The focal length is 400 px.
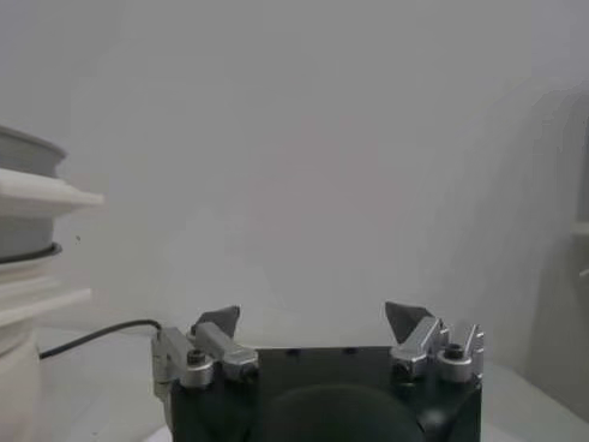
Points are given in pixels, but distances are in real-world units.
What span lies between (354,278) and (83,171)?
0.422 metres

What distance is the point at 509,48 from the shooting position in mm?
604

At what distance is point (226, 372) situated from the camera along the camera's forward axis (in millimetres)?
139

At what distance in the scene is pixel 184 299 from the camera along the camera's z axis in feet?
1.916

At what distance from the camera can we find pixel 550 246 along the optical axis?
62.3 cm

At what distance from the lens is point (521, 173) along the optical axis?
0.616 m

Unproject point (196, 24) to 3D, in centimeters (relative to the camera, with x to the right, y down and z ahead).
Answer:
(-13.9, -27.7, 56.7)

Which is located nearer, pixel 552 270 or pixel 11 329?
pixel 11 329

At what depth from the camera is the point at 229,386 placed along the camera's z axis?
0.133 m

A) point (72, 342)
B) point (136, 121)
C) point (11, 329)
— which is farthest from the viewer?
point (136, 121)

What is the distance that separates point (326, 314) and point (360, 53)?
0.391 meters

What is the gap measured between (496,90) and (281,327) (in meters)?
0.490

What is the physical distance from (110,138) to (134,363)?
309mm

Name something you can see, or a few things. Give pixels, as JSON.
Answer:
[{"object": "power cable", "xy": [97, 334]}]

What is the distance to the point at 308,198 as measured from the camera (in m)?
0.592

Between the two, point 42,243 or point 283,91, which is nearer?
point 42,243

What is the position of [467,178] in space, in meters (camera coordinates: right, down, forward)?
(0.269, -0.066, 0.610)

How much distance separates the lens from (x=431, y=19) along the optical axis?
593 mm
